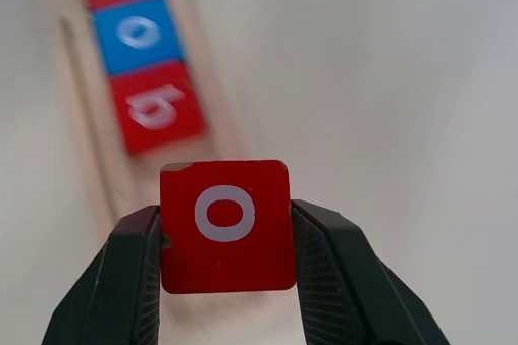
Question: is the blue block at pixel <137, 33> thinner than 2 cm across
Answer yes or no.
Answer: No

Question: What distance is the blue block at pixel <137, 33> from the camera at in centimeters?
Answer: 17.3 cm

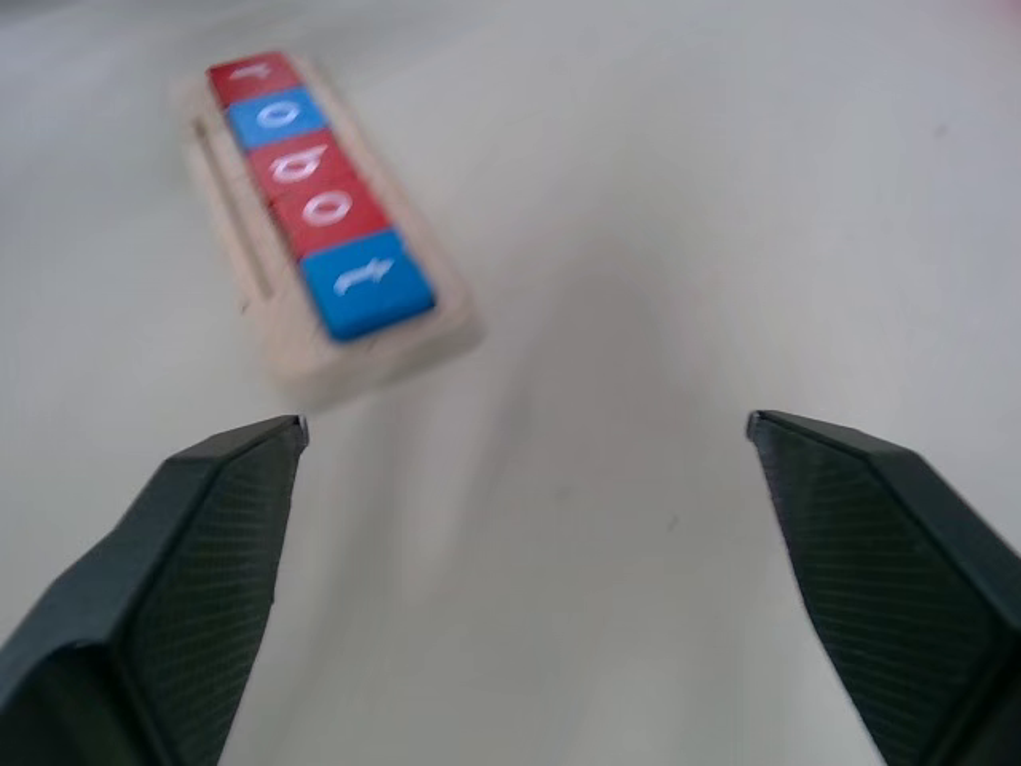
Question: What distance is the blue block at pixel <367, 286> from the camera at in centimeters?
Answer: 18.9 cm

